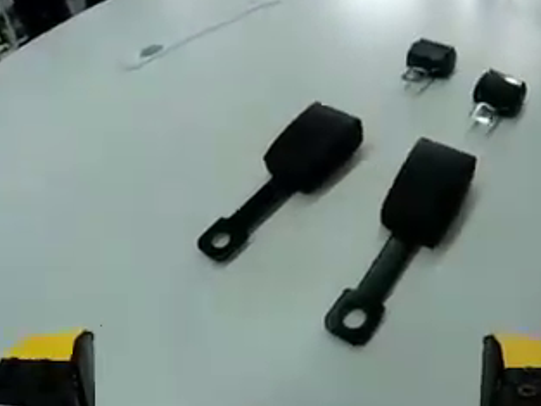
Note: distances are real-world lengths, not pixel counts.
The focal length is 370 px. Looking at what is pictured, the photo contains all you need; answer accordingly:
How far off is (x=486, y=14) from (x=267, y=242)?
1.727 ft

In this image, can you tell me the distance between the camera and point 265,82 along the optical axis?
15.02 inches

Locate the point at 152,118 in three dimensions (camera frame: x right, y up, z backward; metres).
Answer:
(-0.123, 0.086, -0.361)

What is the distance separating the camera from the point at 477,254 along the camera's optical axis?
0.719ft

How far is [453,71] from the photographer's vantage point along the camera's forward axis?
357mm

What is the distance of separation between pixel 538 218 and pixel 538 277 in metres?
0.052

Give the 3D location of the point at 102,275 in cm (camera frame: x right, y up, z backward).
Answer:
(-12.0, -5.5, -24.2)

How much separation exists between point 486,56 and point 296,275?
14.45 inches

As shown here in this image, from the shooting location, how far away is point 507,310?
0.190 metres

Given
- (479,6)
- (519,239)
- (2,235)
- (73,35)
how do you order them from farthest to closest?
(73,35), (479,6), (2,235), (519,239)

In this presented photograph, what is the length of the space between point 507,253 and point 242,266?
0.182m

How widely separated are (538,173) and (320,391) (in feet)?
0.801

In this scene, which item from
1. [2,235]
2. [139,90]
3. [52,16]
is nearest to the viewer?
[2,235]

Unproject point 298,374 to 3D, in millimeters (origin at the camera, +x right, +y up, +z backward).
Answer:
(15, -97, -190)

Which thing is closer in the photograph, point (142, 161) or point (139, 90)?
point (142, 161)

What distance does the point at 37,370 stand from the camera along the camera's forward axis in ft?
0.248

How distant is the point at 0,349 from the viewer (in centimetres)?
20.2

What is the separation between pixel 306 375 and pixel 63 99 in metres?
0.444

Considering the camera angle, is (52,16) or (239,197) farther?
(52,16)

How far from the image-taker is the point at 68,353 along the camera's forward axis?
85 mm

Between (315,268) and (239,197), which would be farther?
(239,197)

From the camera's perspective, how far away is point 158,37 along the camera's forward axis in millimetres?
522

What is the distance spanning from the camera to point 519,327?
0.181 meters
